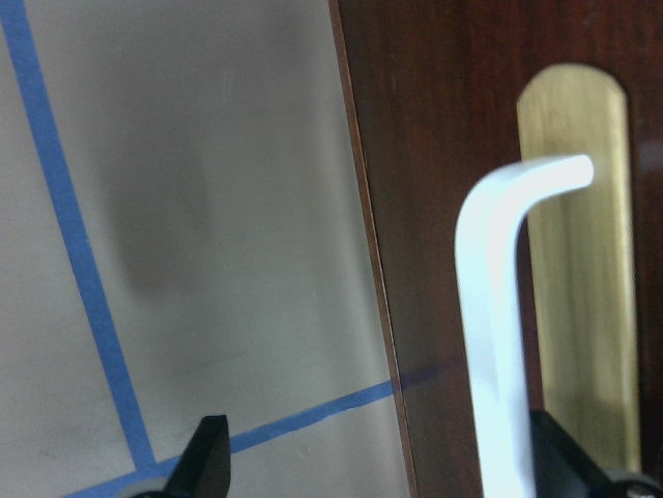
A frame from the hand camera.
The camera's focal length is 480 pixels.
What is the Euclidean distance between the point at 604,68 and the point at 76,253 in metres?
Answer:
0.218
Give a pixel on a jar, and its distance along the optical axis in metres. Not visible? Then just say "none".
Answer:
none
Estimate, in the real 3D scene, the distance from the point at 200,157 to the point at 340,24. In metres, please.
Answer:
0.096
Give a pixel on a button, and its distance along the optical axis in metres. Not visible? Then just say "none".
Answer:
none
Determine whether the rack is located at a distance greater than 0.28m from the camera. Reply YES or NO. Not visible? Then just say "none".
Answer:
none
